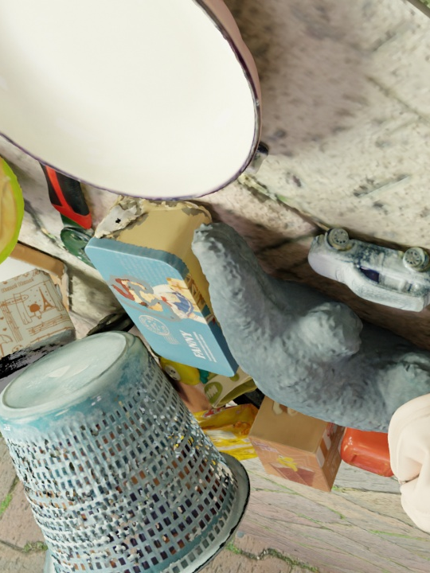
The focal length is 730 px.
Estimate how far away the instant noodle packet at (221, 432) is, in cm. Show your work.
Edges: (192, 414), (256, 414)
Physical size ≈ 7.5 cm
Apparent size = 256 − 192 = 64 px
Distance = focal length × physical size / apparent size = 730 × 7.5 / 64 = 85.5 cm
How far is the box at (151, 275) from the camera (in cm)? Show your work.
Edges: (178, 201), (180, 363)
Physical size ≈ 13.2 cm
Apparent size = √((180 − 178)² + (363 − 201)²) = 162 px
Distance = focal length × physical size / apparent size = 730 × 13.2 / 162 = 59.5 cm
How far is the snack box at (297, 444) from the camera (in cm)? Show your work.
Edges: (250, 428), (340, 464)
Physical size ≈ 10.4 cm
Apparent size = √((340 − 250)² + (464 − 428)²) = 97 px
Distance = focal length × physical size / apparent size = 730 × 10.4 / 97 = 78.3 cm
